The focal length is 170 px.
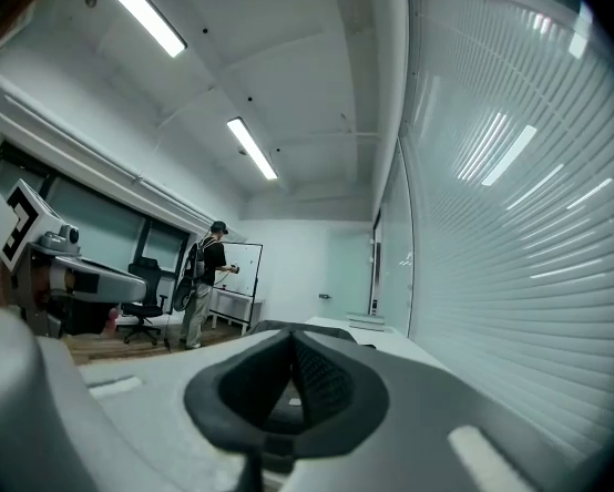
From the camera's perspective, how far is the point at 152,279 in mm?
2009

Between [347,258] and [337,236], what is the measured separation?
50.9cm

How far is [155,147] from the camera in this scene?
1908 mm

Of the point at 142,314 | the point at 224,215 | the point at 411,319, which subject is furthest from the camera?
the point at 224,215

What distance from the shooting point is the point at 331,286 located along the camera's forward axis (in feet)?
10.376

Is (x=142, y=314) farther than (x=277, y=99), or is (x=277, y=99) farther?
(x=277, y=99)

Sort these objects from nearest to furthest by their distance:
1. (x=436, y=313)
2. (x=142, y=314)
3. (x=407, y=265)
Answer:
1. (x=436, y=313)
2. (x=407, y=265)
3. (x=142, y=314)

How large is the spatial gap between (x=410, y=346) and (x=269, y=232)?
3590mm

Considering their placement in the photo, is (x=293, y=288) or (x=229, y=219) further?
(x=229, y=219)

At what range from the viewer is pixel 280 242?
12.218 feet

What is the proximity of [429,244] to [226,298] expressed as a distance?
365.7 centimetres

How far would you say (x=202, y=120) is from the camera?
215.7 centimetres

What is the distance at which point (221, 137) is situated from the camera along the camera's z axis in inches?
101.74

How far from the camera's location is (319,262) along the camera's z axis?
3365 millimetres

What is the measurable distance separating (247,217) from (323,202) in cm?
200.4

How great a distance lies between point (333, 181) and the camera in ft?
12.411

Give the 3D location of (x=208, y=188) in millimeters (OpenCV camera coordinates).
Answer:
(-2132, -1271, 3200)

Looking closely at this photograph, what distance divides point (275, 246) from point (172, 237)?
7.438 ft

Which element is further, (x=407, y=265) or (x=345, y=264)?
(x=345, y=264)

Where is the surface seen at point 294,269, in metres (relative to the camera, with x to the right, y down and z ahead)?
(-0.264, 0.500, 3.455)

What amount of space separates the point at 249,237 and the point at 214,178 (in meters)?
1.635

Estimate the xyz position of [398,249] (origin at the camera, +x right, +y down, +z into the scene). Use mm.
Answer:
(797, 32, 1374)

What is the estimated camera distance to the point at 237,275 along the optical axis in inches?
114.18
